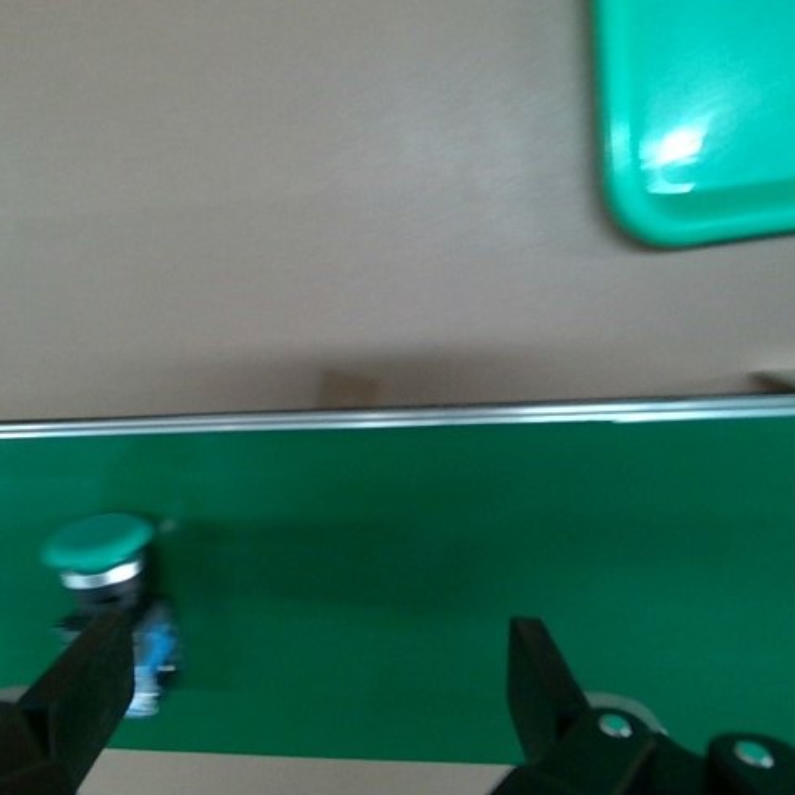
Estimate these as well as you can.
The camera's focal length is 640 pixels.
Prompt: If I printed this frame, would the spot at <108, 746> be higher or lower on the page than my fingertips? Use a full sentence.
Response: In the frame, the spot at <108, 746> appears lower than the fingertips.

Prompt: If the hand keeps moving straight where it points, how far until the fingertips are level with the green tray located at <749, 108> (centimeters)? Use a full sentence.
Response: Only counting the approach direction, the green tray located at <749, 108> is forward of the fingertip plane by 12.3 centimetres.

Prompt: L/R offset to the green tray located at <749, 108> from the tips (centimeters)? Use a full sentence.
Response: The lateral shift required before the jaws line up with the green tray located at <749, 108> is 17.3 centimetres to the right.

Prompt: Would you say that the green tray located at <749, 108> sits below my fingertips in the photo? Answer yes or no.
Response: No.

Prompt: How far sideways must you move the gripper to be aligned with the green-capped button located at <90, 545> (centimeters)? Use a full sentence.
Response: The lateral move that lines the hand up with the green-capped button located at <90, 545> is 9.1 centimetres to the left.

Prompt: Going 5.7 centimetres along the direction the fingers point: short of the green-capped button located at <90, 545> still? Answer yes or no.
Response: yes

